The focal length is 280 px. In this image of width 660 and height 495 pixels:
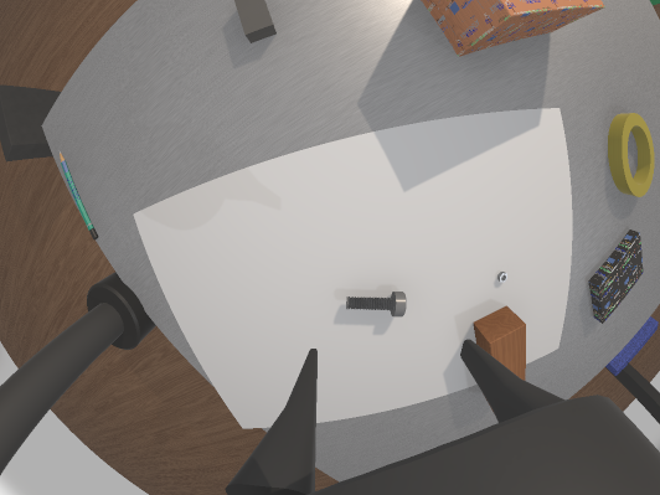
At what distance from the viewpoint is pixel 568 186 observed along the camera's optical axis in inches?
8.57

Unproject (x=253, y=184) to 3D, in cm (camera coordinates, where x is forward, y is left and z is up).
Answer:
(22.5, 6.4, 5.4)

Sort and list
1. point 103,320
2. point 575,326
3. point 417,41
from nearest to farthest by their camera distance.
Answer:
point 417,41
point 103,320
point 575,326

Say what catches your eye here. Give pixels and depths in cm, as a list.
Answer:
- pencil [77, 199]: 22.0 cm
- box [490, 6]: 11.3 cm
- bolt [392, 303]: 23.7 cm
- block [504, 339]: 22.1 cm

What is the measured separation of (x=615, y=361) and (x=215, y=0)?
1.57 metres

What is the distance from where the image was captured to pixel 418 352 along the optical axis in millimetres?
272

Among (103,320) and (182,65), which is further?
(103,320)

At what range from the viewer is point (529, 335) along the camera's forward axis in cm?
26.9

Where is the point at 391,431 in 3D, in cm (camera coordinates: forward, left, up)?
(31.2, -8.4, -24.7)

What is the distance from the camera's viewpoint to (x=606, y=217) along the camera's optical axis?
0.23 meters

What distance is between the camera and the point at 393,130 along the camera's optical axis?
0.692 feet

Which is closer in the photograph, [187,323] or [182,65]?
[182,65]

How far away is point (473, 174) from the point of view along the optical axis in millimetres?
219

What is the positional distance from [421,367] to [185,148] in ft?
1.07

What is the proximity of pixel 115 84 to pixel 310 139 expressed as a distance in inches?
8.72

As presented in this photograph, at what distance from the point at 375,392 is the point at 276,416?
0.13m

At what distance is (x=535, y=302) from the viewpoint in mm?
256

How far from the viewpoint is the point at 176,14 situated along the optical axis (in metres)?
0.17
